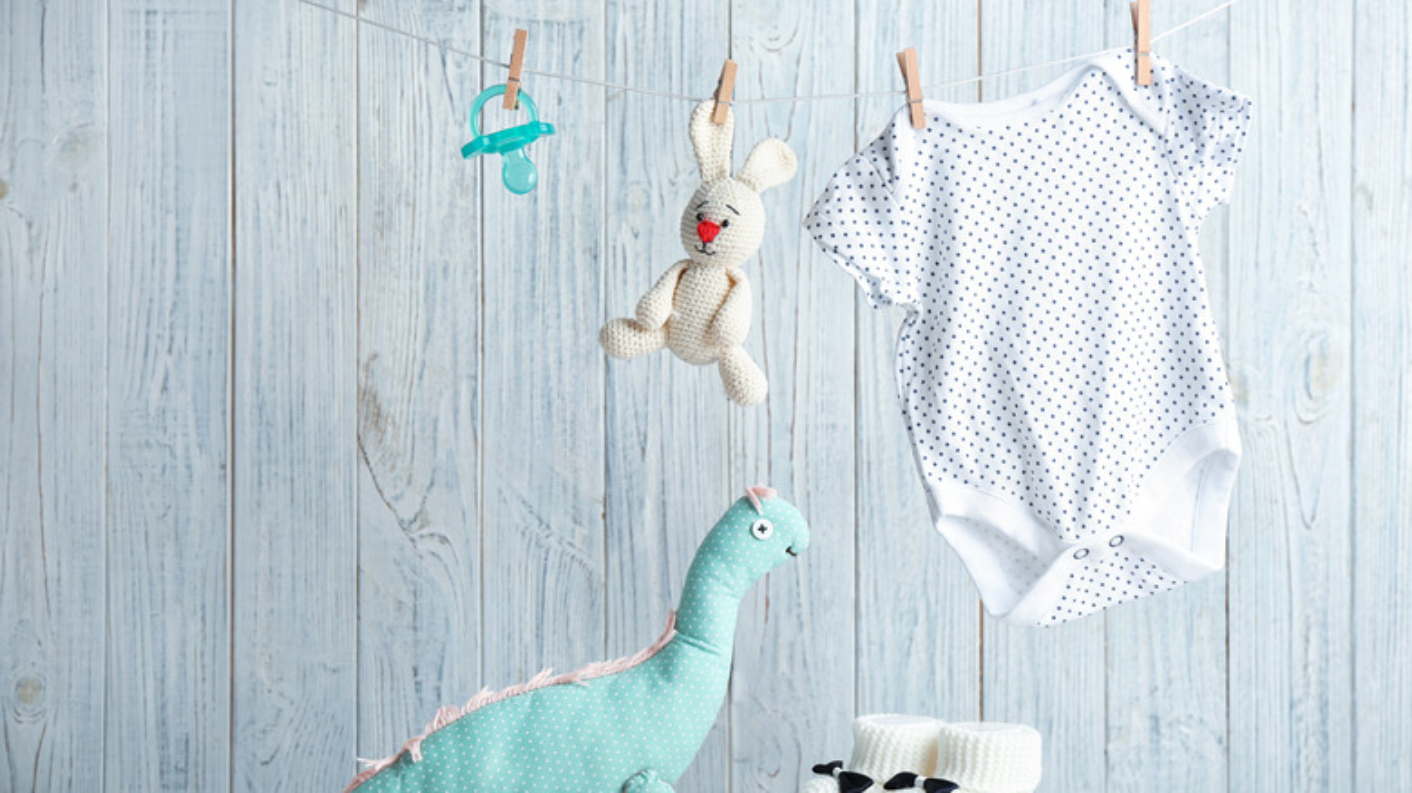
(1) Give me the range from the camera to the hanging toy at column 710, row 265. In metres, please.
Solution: 1.25
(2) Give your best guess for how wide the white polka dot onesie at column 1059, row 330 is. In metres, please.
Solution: 0.20
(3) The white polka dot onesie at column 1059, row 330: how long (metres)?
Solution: 0.34
